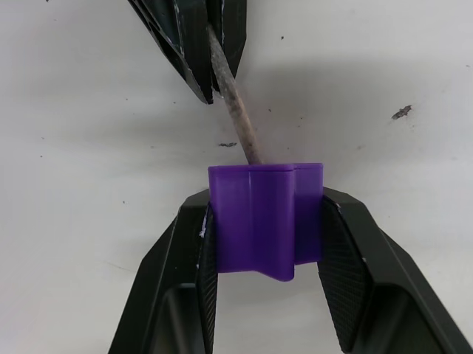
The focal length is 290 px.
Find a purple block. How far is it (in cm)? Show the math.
Pixel: (259, 222)
Endpoints: (215, 225), (321, 221)
Size in pixels = √((321 − 215)² + (225 − 221)²) = 106 px
Real size ≈ 2.9 cm
Depth = focal length × real size / size in pixels = 290 × 2.9 / 106 = 7.9 cm
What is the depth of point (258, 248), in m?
0.077
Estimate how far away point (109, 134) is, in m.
0.098
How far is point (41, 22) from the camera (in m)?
0.093
